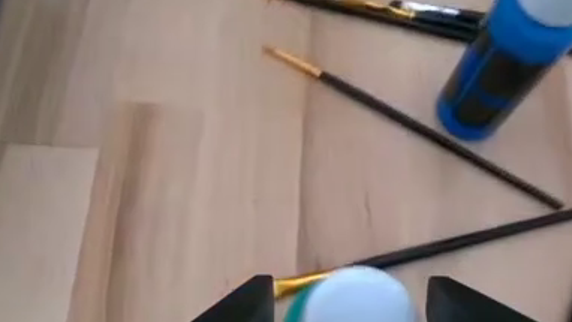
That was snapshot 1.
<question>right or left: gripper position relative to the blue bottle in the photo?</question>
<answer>left</answer>
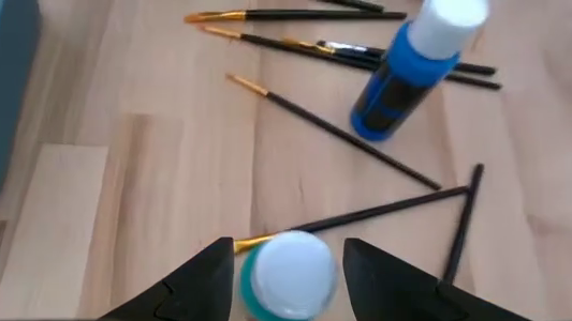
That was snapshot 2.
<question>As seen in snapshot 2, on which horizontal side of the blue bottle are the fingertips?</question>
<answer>left</answer>
